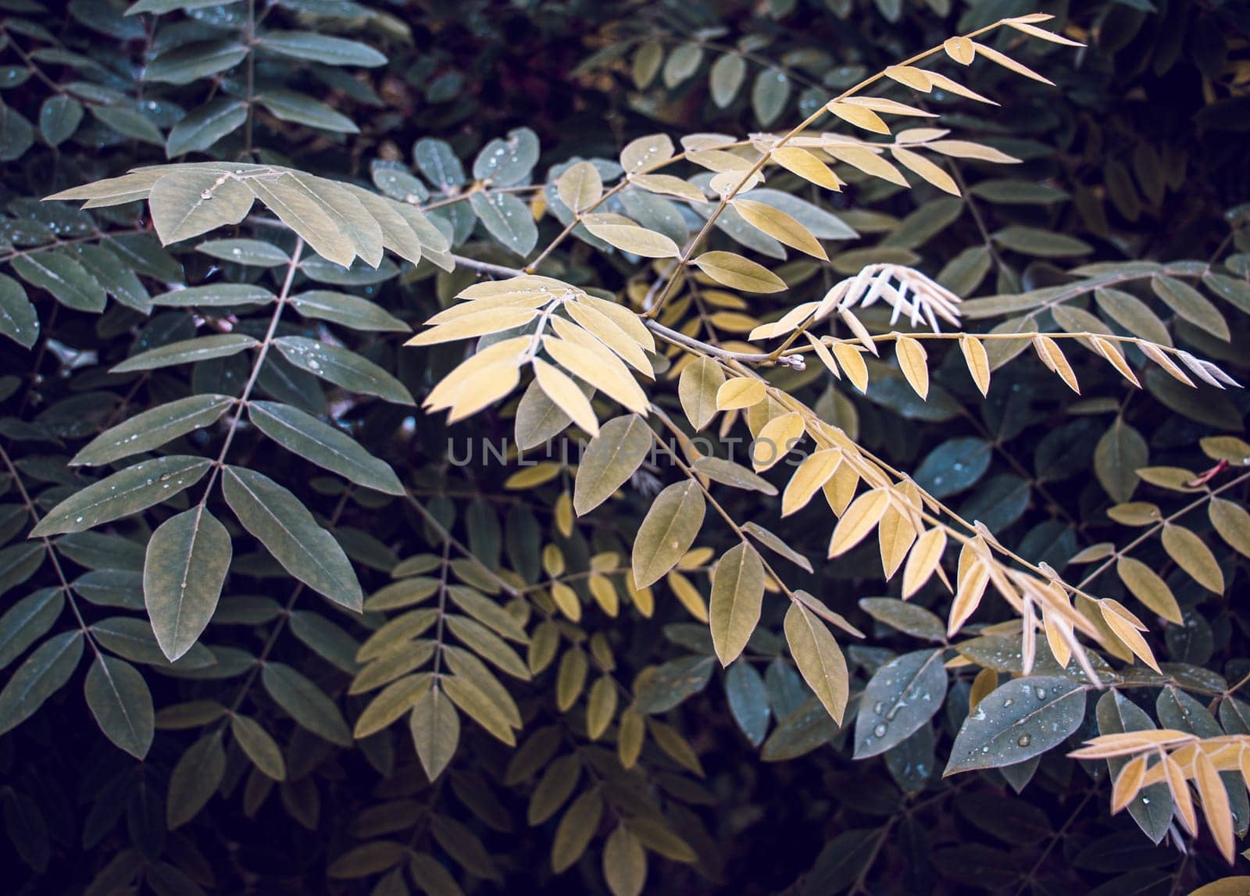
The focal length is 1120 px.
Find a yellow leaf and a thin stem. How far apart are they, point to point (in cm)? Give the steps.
Yellow leaf: pixel (475, 325), depth ≈ 21.5 cm
Thin stem: pixel (255, 366), depth ≈ 27.1 cm
Offset across the image ≈ 6.1 cm
Depth offset = 27.1 − 21.5 = 5.6 cm
Distance = √(offset across the image² + depth offset²) = √(6.1² + 5.6²) = 8.3 cm
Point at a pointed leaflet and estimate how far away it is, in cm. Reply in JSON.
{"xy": [123, 494], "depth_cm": 24.6}
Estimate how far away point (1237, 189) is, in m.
0.380
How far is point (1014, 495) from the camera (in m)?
0.326
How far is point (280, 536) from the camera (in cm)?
24.9
